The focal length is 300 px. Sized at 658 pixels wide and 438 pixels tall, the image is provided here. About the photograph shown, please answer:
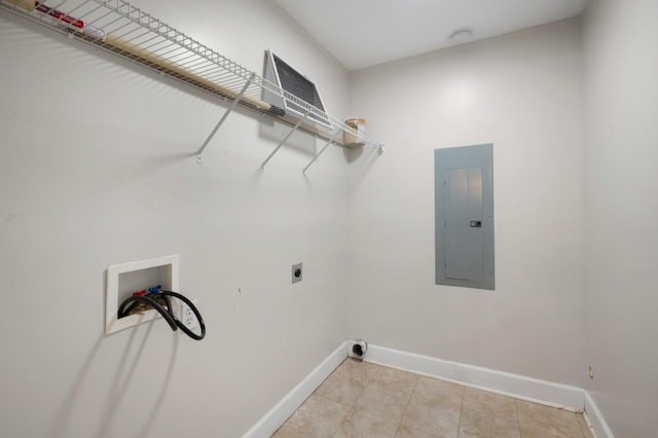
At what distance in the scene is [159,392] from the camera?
1169 mm

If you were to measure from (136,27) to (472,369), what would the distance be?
8.95 feet

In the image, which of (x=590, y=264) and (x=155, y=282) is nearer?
(x=155, y=282)

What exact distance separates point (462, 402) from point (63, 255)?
2311 millimetres

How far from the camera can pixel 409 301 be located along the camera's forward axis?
2443 mm

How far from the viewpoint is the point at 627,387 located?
1.38 meters

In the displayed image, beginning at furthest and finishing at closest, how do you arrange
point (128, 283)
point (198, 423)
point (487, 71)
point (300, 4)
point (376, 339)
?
point (376, 339)
point (487, 71)
point (300, 4)
point (198, 423)
point (128, 283)

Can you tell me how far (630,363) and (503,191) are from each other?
3.78 ft

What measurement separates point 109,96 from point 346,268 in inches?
81.4

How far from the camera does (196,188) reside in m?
1.31

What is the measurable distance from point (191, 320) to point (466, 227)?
190 cm

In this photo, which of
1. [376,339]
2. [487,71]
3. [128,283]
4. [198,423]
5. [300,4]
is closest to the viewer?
[128,283]

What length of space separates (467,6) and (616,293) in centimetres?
179

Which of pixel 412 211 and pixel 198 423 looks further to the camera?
pixel 412 211

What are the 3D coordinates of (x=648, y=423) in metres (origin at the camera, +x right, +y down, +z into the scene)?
(1.25, 0.80, 1.18)

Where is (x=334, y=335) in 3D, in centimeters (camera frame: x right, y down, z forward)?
(5, 95, 248)

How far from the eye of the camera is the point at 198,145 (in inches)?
51.5

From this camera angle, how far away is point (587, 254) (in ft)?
6.24

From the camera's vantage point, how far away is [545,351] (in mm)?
2023

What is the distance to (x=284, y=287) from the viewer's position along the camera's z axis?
187 cm

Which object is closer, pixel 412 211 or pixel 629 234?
pixel 629 234

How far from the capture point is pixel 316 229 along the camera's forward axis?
7.23ft

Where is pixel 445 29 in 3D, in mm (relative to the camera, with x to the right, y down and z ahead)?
(791, -1286, 2057)
